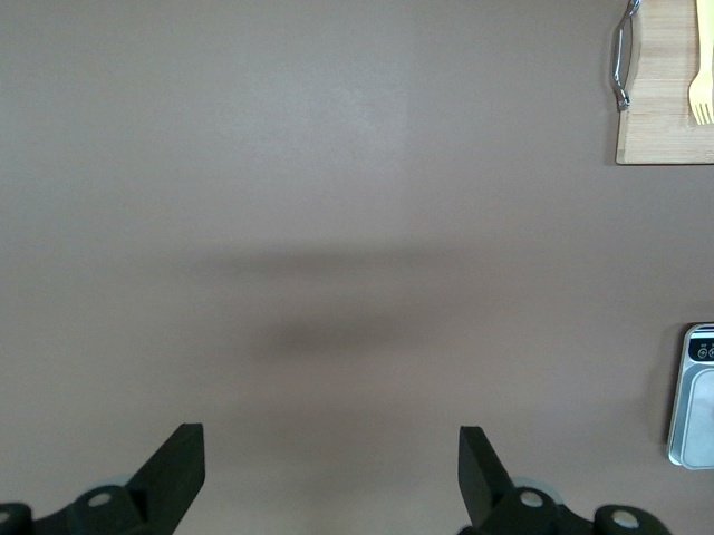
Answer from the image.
**Quick one: depth of the spot at 505,398?**
Approximately 567mm

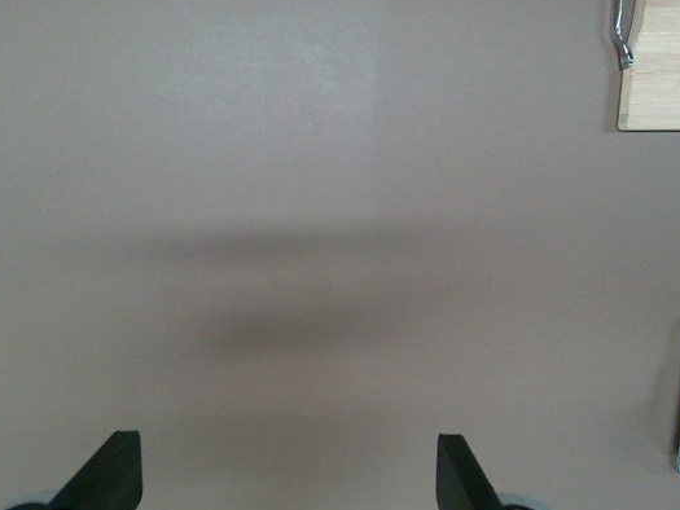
**Quick one: depth of the spot at 130,467?**
Approximately 142mm

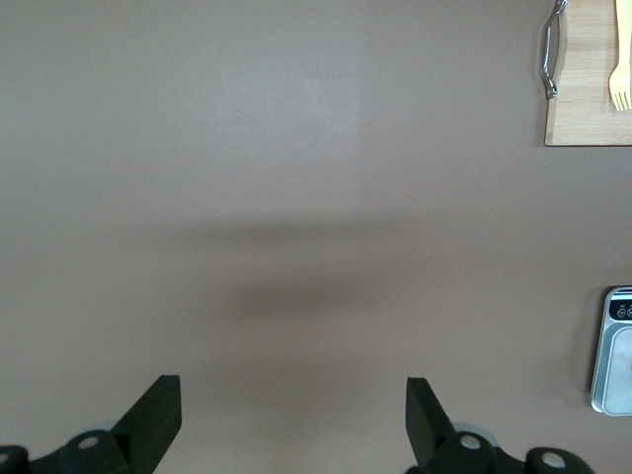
**Quick one: depth of the spot at 556,159?**
Approximately 516mm

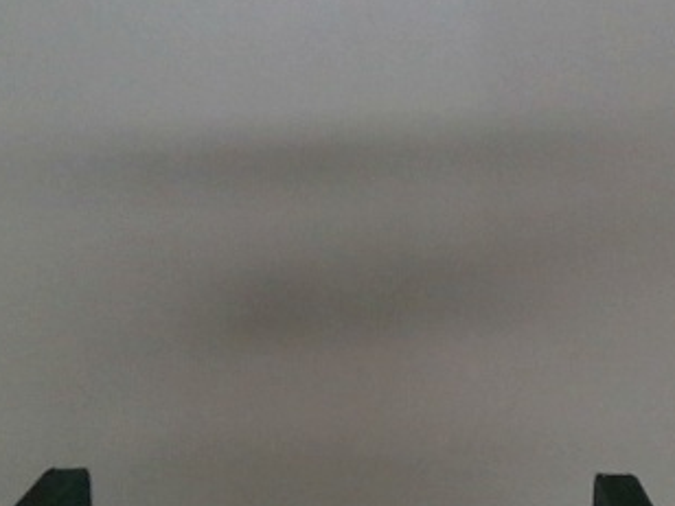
**Quick one: depth of the spot at 463,493?**
Approximately 583mm

